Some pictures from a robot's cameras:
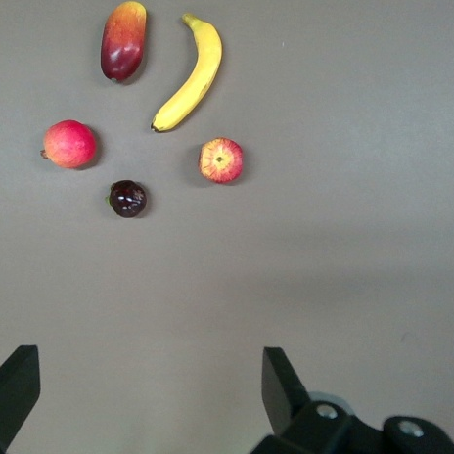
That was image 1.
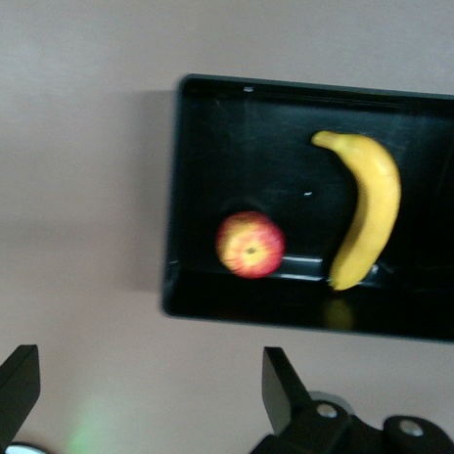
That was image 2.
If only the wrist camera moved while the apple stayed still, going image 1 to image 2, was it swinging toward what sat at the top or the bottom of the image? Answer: the top
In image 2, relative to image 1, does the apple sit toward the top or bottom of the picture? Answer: bottom
